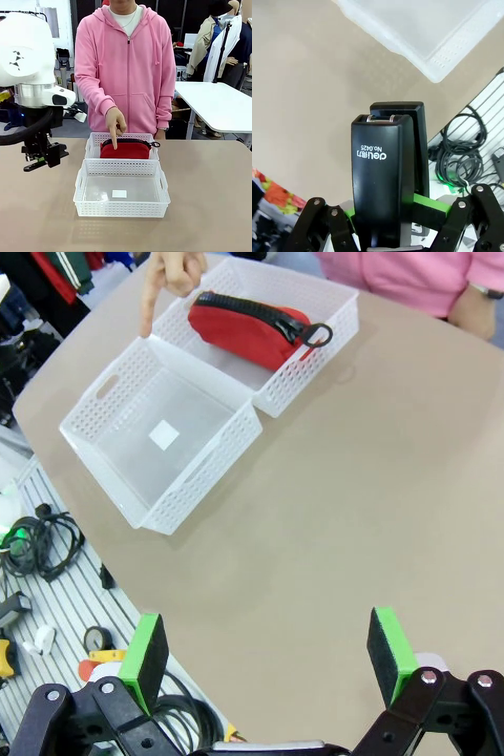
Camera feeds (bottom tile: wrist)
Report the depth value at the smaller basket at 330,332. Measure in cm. Approximately 43.4 centimetres.
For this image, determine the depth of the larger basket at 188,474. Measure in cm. Approximately 44.1 centimetres.
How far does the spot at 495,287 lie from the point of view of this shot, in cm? Approximately 43.2 centimetres.
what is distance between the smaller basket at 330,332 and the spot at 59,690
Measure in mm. Approximately 460 millimetres.
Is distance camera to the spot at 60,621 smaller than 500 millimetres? Nope.
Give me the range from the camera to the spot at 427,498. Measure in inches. Approximately 15.6 inches.
